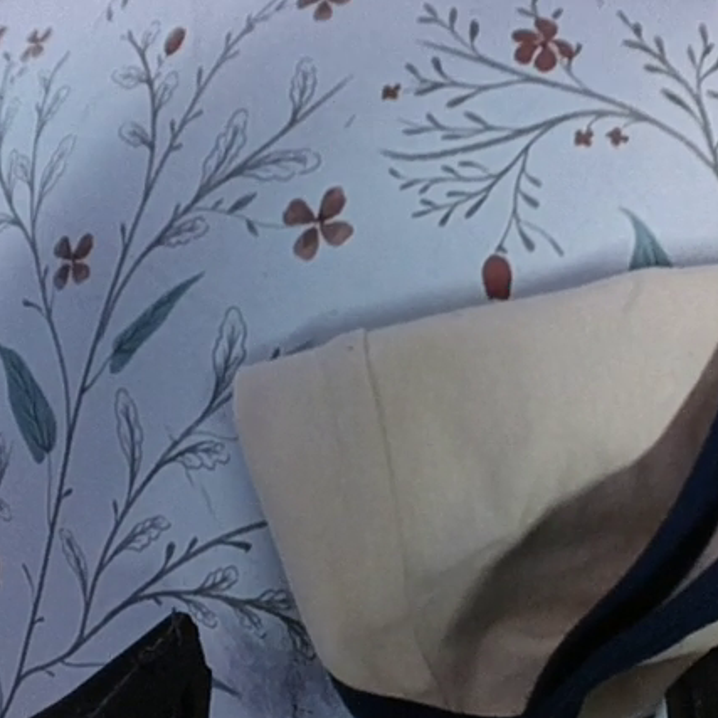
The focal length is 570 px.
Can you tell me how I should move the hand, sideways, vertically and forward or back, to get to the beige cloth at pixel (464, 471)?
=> right 4 mm, up 34 mm, forward 9 mm
